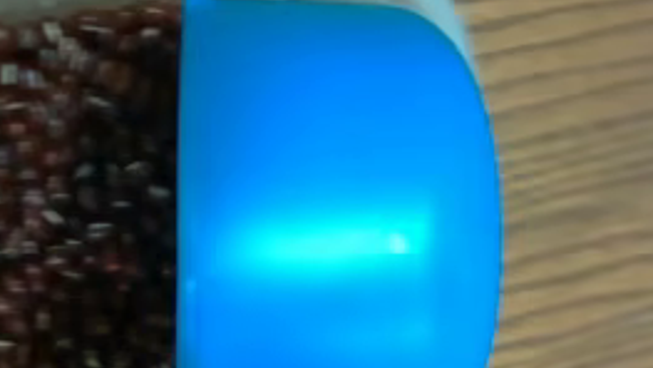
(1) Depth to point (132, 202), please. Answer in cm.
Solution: Around 18.0 cm.
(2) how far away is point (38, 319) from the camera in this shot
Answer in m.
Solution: Around 0.171 m.
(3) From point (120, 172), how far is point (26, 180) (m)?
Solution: Around 0.021 m.
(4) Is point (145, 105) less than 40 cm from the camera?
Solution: Yes.
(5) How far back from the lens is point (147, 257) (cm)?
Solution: Around 18.3 cm.
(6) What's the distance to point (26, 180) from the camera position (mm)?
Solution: Around 167 mm.
